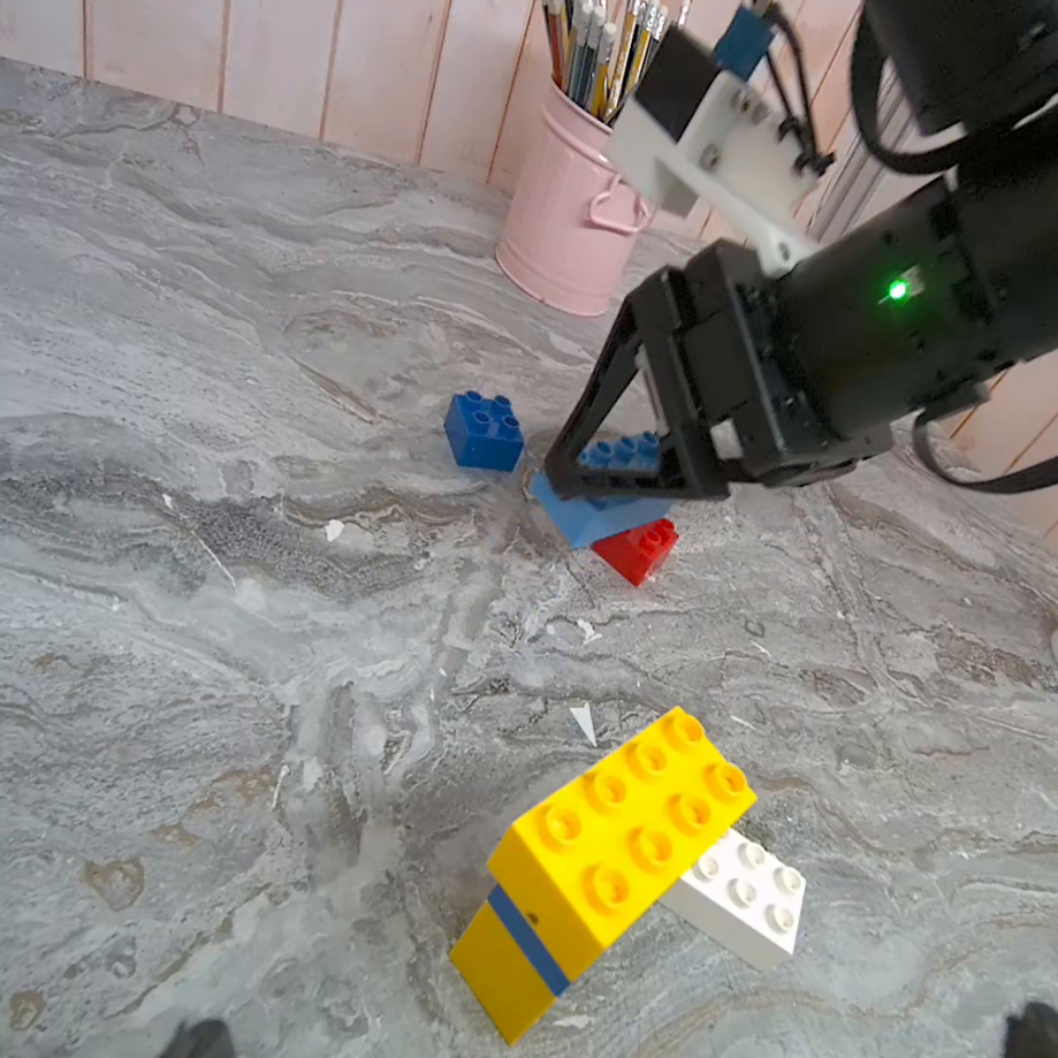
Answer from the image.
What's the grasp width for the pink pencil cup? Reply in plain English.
That'd be about 3.5in.

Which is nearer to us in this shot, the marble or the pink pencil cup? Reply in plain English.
The nearer one is the marble.

